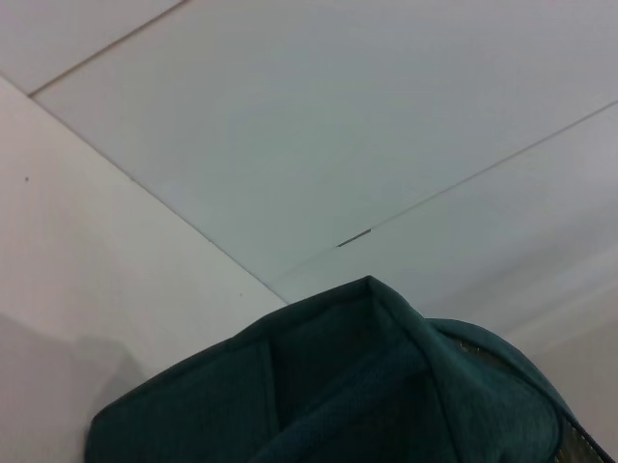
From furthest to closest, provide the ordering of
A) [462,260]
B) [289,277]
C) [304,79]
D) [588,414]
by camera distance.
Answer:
[588,414]
[462,260]
[289,277]
[304,79]

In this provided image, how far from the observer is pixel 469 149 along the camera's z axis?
0.61 meters

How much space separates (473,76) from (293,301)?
0.38 metres

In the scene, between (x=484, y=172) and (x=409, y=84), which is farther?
(x=484, y=172)

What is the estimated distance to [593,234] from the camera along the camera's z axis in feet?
3.07

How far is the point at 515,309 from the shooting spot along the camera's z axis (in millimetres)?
1134

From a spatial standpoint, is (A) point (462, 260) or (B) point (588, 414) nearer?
(A) point (462, 260)

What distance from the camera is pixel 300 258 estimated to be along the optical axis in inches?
26.85

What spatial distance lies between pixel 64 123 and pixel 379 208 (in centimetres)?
34.9

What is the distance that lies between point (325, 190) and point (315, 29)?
196 millimetres

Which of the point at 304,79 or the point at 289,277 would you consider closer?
the point at 304,79

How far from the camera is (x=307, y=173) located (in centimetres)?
55.1

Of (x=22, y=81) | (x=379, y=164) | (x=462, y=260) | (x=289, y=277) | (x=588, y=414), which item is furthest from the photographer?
(x=588, y=414)

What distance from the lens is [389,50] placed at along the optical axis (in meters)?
0.46

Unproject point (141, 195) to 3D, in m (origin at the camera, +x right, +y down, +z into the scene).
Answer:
(-0.133, -0.032, 0.485)

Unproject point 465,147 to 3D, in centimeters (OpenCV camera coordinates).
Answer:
(16.7, -8.9, 60.5)

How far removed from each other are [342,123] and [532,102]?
206 mm

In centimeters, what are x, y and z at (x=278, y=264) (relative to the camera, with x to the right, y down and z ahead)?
(-2.8, 3.5, 67.8)

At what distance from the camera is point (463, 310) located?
40.82 inches

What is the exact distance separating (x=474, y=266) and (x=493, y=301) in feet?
0.65

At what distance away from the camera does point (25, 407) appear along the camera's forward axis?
25.2cm

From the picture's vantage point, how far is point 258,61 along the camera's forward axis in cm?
42.4

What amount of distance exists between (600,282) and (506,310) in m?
0.21
